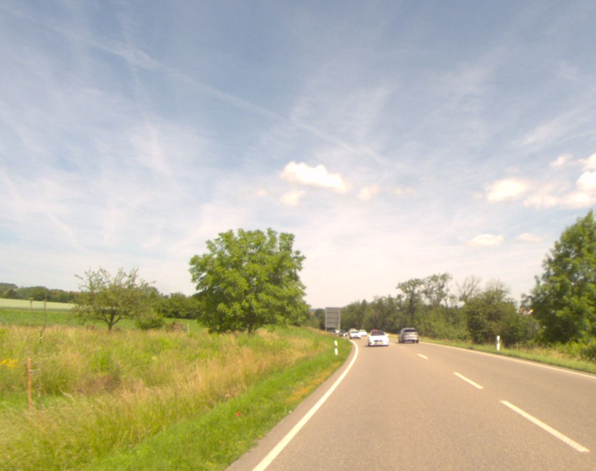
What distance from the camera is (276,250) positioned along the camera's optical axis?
4115cm

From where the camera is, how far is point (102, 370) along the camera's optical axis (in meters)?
14.5

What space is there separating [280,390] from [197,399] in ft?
9.47

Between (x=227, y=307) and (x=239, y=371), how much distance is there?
76.1 feet

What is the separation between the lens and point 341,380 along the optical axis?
14.7 m

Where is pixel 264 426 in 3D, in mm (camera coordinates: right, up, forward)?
(-576, -3220, 7519)

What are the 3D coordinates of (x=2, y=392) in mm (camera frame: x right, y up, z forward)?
(-7667, -4263, 13200)

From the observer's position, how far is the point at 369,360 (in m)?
23.0

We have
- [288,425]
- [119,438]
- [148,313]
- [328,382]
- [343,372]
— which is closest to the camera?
[119,438]

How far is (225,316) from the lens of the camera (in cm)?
3753

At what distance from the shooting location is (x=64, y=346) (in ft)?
71.3

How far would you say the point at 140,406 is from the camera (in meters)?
8.15

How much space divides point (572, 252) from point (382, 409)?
3082 cm

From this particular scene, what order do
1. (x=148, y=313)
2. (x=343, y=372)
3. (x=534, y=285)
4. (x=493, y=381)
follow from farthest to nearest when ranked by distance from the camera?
(x=148, y=313) → (x=534, y=285) → (x=343, y=372) → (x=493, y=381)

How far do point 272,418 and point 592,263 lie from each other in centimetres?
3138

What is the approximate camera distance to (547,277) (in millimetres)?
34401

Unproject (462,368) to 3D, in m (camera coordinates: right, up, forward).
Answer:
(6.40, -5.07, 16.38)

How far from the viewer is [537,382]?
11400 millimetres

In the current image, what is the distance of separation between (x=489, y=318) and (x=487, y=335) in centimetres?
164

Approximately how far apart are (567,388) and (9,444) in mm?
11375

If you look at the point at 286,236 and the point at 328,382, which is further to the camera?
the point at 286,236

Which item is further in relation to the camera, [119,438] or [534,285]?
[534,285]

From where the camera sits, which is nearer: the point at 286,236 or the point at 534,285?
the point at 534,285
